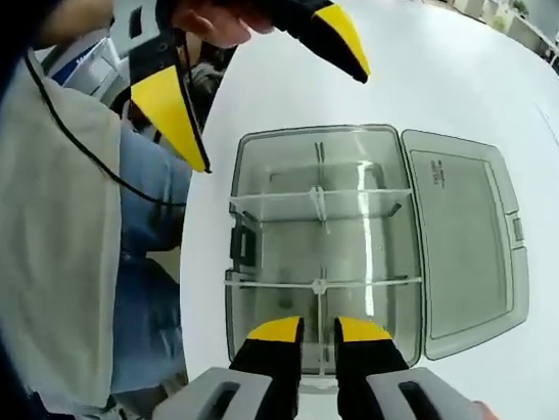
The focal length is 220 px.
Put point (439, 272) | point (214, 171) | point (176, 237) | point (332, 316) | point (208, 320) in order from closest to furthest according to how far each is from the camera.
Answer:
1. point (439, 272)
2. point (332, 316)
3. point (208, 320)
4. point (214, 171)
5. point (176, 237)

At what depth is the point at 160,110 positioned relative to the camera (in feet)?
0.22

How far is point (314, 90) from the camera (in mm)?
222

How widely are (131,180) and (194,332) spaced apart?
0.21 m

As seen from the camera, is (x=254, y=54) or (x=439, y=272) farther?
(x=254, y=54)

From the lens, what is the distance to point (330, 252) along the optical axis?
16.0 cm

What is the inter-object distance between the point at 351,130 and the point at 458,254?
124 mm

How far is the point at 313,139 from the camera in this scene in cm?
15.7

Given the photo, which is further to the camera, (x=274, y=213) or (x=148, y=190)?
(x=148, y=190)

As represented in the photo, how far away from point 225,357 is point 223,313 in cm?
4.1

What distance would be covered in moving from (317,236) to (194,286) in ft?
0.40

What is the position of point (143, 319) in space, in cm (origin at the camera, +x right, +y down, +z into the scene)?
(-19.2, 14.1, 22.3)

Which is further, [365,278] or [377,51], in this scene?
[377,51]

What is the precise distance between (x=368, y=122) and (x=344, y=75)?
3.43 inches

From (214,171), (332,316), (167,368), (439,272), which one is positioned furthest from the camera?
(167,368)

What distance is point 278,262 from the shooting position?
0.552 ft

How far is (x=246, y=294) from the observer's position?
0.15m

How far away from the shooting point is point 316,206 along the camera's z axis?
14.4cm

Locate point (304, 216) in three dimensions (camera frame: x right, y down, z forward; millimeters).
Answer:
(19, 5, 166)

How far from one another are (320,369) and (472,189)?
180mm

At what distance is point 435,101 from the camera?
18.3cm

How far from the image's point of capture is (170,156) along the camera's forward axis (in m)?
0.35

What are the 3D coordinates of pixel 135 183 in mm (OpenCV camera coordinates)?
(-202, -39, 250)
